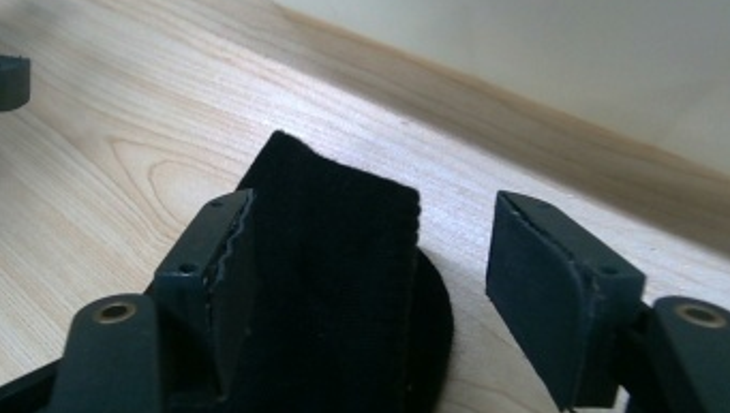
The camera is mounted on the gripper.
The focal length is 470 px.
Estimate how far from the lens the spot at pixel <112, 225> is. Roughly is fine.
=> Around 7 inches.
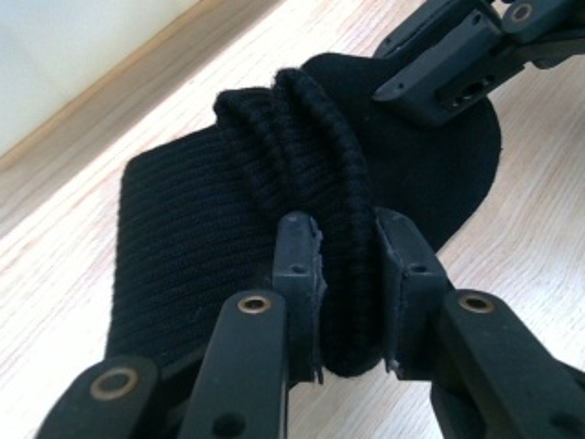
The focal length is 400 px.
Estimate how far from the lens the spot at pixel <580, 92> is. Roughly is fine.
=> Around 7 inches.
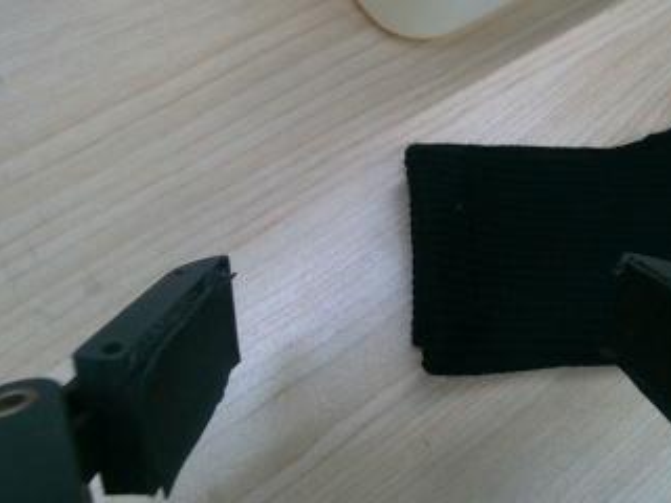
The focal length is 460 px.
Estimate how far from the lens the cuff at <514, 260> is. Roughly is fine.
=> Around 6 inches.
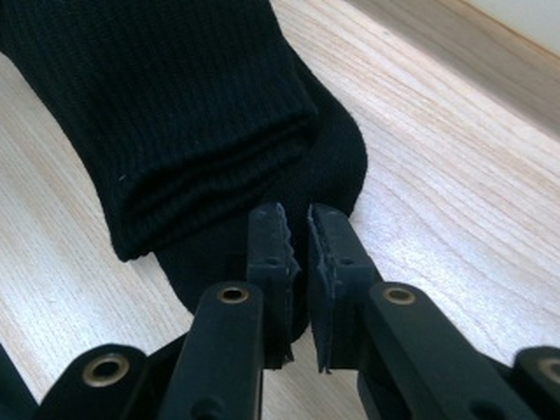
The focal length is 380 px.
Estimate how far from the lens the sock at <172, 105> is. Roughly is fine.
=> Around 4 inches.
